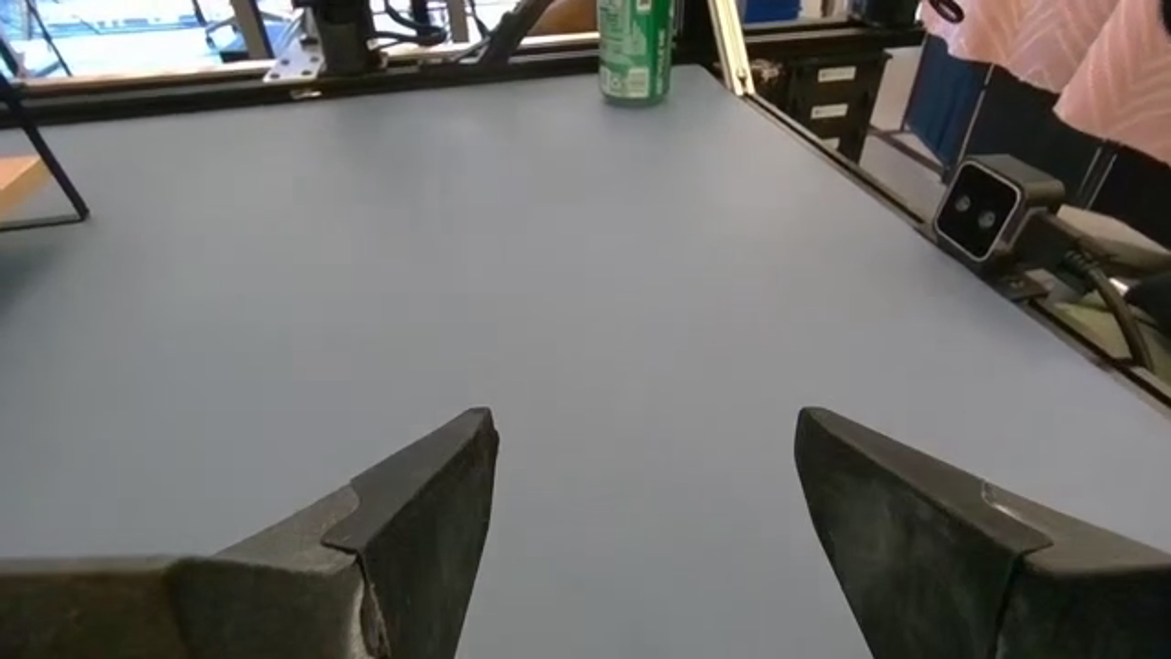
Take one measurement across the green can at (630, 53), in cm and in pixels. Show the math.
Real span ≈ 6.2 cm
Edges: (601, 53), (670, 53)
Span in pixels = 670 - 601 = 69 px
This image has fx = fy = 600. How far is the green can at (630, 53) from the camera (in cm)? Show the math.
Distance = focal length * real span / span in pixels = 600 * 6.2 / 69 = 53.9 cm
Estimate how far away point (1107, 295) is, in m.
0.273
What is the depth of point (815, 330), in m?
0.300
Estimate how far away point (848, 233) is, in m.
0.375
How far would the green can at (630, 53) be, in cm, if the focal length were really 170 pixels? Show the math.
Distance = focal length * real span / span in pixels = 170 * 6.2 / 69 = 15.3 cm
